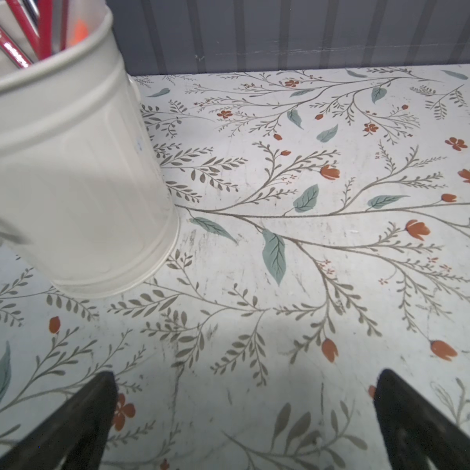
The distance separating the pen cup from the fingertips is 4.3 in.
